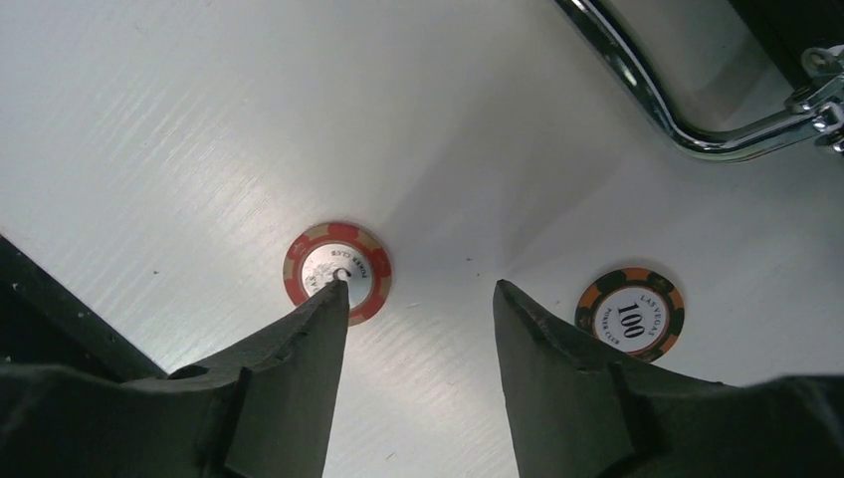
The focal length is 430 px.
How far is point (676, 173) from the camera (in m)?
0.147
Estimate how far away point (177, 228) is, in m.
0.157
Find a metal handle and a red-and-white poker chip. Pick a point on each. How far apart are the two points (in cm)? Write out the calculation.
Metal handle: at (737, 144), depth: about 12.9 cm
Red-and-white poker chip: at (335, 251), depth: about 15.7 cm
Offset in the image plane: about 13.1 cm
Depth offset = 15.7 - 12.9 = 2.8 cm
Straight-line distance = sqrt(offset in the image plane^2 + depth offset^2) = sqrt(13.1^2 + 2.8^2) = 13.4 cm
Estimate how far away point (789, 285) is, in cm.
15.6
